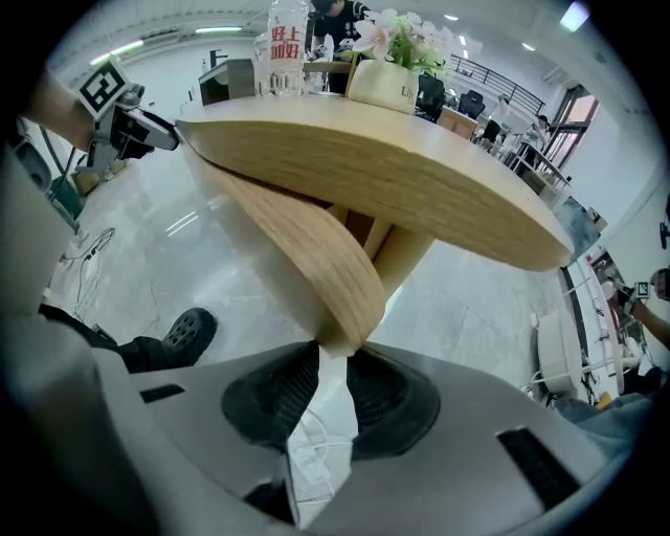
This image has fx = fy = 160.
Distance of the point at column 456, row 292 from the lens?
55 centimeters.

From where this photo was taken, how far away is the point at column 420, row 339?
Close to 44 centimeters.

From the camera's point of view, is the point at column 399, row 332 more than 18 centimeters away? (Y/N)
Y

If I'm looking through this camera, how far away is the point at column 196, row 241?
54 centimeters, roughly.

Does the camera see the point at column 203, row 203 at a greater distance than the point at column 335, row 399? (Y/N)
Y

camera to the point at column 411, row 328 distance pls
Estimated at 46 centimeters.

